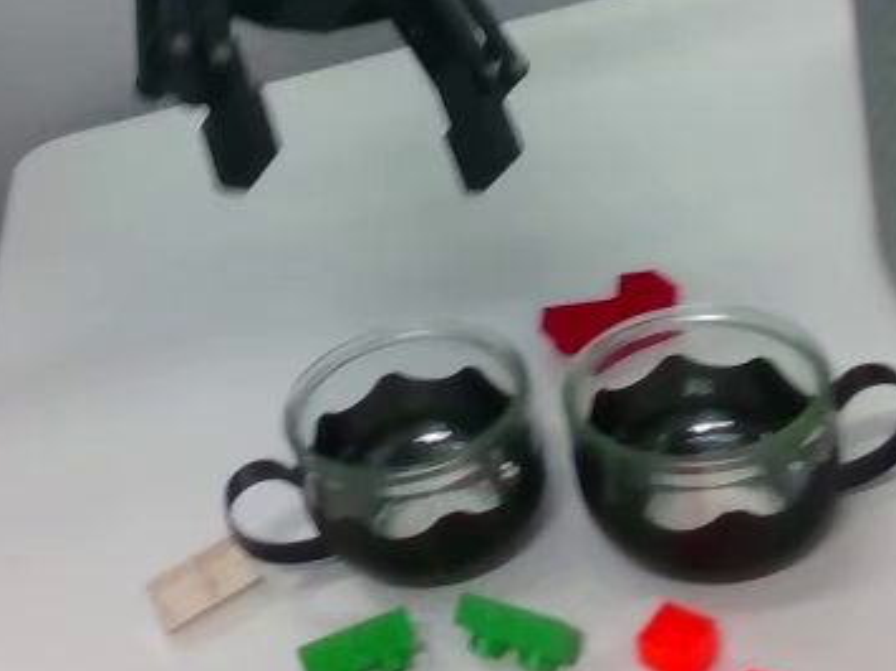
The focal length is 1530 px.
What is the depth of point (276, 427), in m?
0.527
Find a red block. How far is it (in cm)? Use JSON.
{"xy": [677, 641], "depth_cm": 39.2}
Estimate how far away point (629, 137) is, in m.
0.654
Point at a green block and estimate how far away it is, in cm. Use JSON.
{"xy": [498, 626], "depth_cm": 40.7}
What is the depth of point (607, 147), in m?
0.651
